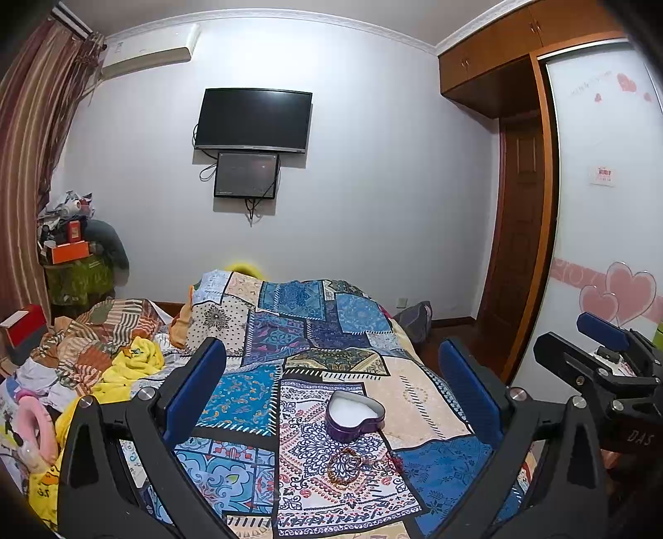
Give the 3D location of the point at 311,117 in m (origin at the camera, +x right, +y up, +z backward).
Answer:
(-0.140, 1.001, -1.497)

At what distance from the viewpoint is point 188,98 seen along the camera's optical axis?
125.8 cm

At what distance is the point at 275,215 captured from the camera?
1.604 m

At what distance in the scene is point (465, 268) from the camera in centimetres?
206.5

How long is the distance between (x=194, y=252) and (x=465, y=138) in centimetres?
232.8

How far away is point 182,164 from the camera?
1.373 metres

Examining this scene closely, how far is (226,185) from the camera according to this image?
1.411m

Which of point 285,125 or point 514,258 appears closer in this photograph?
point 285,125

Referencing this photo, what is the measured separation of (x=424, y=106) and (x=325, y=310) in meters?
1.763

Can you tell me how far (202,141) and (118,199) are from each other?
77.7 cm

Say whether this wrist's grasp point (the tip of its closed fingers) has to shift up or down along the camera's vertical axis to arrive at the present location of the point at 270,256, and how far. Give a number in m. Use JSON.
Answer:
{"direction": "up", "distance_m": 0.107}

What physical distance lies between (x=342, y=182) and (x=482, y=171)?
4.375 ft

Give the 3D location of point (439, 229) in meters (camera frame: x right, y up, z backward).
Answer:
(0.865, 0.307, -1.906)

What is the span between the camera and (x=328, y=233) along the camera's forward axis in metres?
1.714

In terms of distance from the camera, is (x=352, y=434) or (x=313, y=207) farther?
(x=313, y=207)

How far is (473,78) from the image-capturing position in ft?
4.028

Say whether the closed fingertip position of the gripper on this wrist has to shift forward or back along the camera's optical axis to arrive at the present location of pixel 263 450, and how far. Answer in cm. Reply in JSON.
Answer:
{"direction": "forward", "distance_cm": 15.6}

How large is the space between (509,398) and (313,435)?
0.356 meters

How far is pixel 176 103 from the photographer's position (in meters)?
1.243

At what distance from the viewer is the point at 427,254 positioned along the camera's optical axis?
1935mm

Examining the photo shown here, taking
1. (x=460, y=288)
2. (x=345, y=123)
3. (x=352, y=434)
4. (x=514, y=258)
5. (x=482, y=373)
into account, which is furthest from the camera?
(x=460, y=288)

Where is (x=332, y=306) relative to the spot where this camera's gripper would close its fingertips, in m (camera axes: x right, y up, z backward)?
(0.000, -0.116, -0.853)

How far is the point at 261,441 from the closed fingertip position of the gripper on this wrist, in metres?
0.301

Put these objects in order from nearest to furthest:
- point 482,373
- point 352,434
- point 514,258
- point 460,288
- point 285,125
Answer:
point 482,373, point 352,434, point 285,125, point 514,258, point 460,288

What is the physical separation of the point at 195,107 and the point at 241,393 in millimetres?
1756

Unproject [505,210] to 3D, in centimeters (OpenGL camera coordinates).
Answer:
(151.4, 49.4, -181.7)
